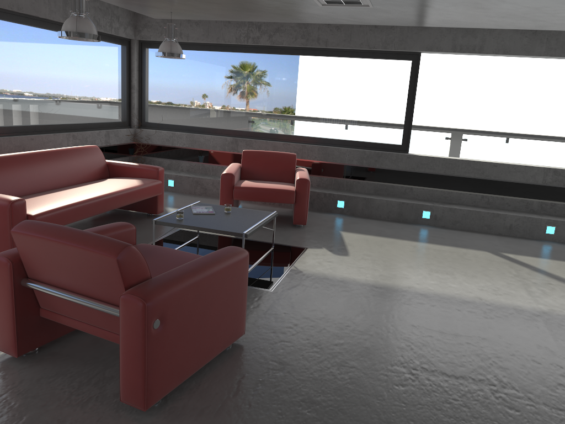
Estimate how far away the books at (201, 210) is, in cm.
528.2
